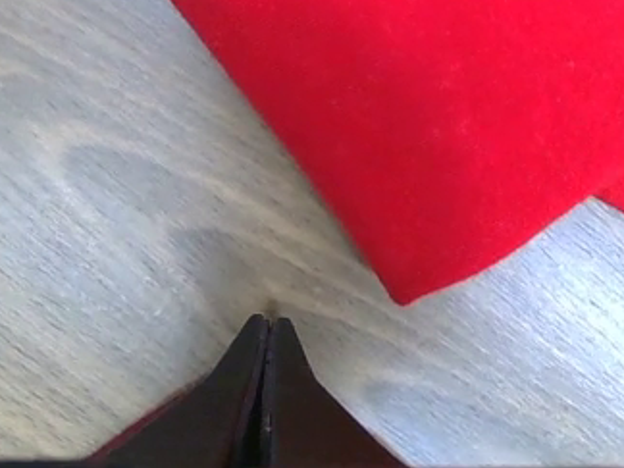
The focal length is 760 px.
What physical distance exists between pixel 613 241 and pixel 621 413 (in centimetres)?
3.8

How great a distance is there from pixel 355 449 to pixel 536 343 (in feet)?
0.271

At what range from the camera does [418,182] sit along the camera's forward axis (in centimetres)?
12.7

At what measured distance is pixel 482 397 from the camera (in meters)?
0.158

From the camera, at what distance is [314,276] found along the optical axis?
0.152 meters

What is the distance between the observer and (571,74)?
4.72 inches

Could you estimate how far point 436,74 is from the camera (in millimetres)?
120

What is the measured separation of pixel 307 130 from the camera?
0.427ft

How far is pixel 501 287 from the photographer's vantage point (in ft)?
0.501

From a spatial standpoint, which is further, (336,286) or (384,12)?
(336,286)

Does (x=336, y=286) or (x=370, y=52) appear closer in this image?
(x=370, y=52)

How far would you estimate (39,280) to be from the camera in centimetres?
15.1

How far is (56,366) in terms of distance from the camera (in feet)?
0.510

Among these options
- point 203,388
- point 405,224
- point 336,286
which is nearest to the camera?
point 203,388

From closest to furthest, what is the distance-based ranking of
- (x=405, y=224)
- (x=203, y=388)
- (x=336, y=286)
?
1. (x=203, y=388)
2. (x=405, y=224)
3. (x=336, y=286)

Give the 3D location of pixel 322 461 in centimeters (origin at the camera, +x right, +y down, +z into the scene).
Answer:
(0.1, 2.4, 8.0)

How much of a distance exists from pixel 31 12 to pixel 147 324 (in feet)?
0.211

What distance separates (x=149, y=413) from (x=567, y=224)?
3.57 inches

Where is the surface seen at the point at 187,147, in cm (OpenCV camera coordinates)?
(-2.4, -1.7, 14.6)

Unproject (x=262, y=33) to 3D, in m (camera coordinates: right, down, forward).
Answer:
(-0.008, -0.032, 0.122)

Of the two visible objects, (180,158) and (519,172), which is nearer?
(519,172)

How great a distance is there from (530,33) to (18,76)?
9.3 cm
